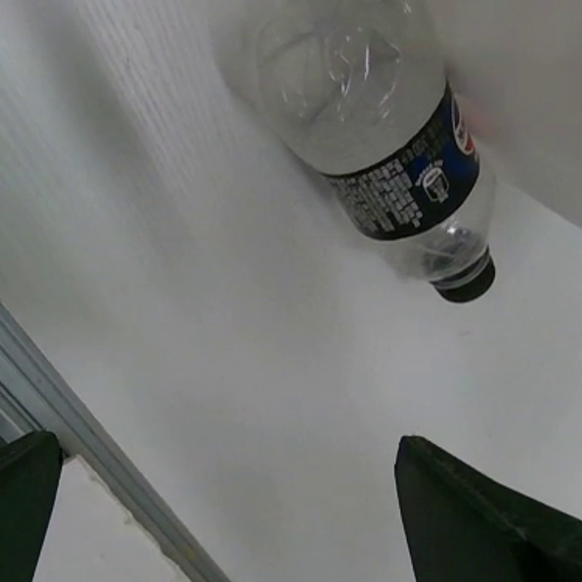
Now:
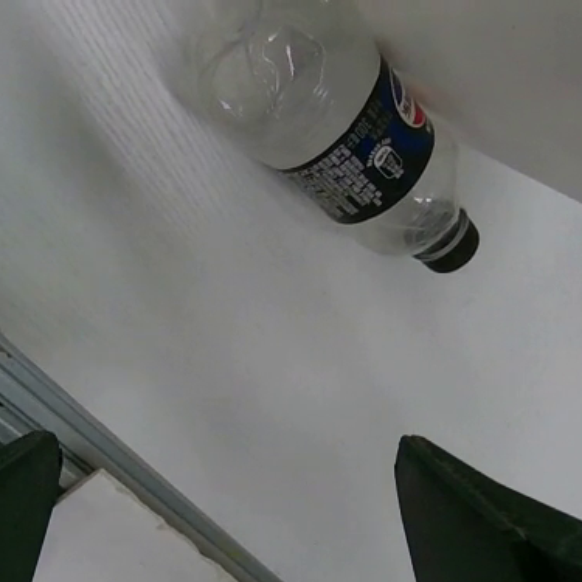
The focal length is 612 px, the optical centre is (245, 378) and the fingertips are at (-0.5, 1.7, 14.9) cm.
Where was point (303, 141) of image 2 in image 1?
[357, 149]
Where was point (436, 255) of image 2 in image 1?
[452, 284]
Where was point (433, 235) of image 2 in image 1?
[461, 264]
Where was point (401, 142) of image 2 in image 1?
[451, 166]
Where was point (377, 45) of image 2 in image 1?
[445, 66]
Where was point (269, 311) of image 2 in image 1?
[278, 315]
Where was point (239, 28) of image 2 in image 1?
[313, 21]
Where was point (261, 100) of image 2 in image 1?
[328, 99]
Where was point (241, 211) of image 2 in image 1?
[270, 210]
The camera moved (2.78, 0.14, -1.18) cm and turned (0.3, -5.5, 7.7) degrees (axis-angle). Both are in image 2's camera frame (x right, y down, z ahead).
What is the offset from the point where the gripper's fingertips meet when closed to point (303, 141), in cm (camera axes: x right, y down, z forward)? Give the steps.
In image 1: (357, 149)
Lens distortion: small
Corrected for the turn = (357, 149) rotated by (-0.3, 5.5, -7.7) degrees = (386, 131)
Shift in x = 386 - 303 = 83 px
Pixels from centre = 386 - 245 = 141 px
Depth = (focal length * move right - pixels from centre * move ahead) / shift = (612 * 2.78 - 141 * (-1.18)) / 83 = (1701.36 - (-166.38)) / 83 = 1867.74 / 83 = 22.5 cm
Right of the camera = (x - centre x) * depth / focal length = (303 - 245) * 22.5 / 612 = 2.1 cm
Down from the camera = (y - centre y) * depth / focal length = (141 - 378) * 22.5 / 612 = -8.7 cm
Offset = (right, down, depth) - fingertips = (2.1, -8.7, 22.5) - (-0.5, 1.7, 14.9) = (2.6, -10.4, 7.6) cm
If I closed now, would that point be between the fingertips? no
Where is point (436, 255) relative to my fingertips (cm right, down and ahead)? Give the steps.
In image 1: (452, 284)
Lens distortion: small
Corrected for the turn = (452, 284) rotated by (-0.3, 5.5, -7.7) degrees = (504, 252)
Shift in x = 504 - 436 = 68 px
Pixels from centre = 504 - 245 = 259 px
Depth = (focal length * move right - pixels from centre * move ahead) / shift = (612 * 2.78 - 259 * (-1.18)) / 68 = (1701.36 - (-305.62)) / 68 = 2006.98 / 68 = 29.5 cm
Right of the camera = (x - centre x) * depth / focal length = (436 - 245) * 29.5 / 612 = 9.2 cm
Down from the camera = (y - centre y) * depth / focal length = (255 - 378) * 29.5 / 612 = -5.9 cm
Offset = (right, down, depth) - fingertips = (9.2, -5.9, 29.5) - (-0.5, 1.7, 14.9) = (9.7, -7.6, 14.6) cm
If I closed now, would that point be between the fingertips? no
